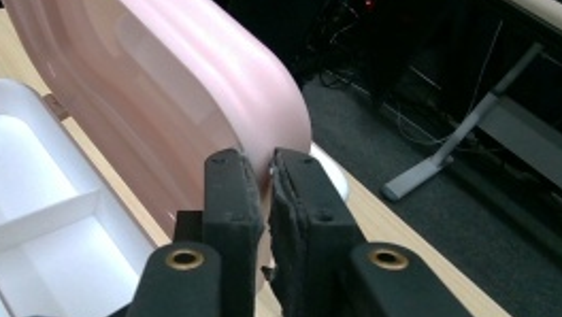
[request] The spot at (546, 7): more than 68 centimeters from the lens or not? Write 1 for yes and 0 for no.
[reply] 1
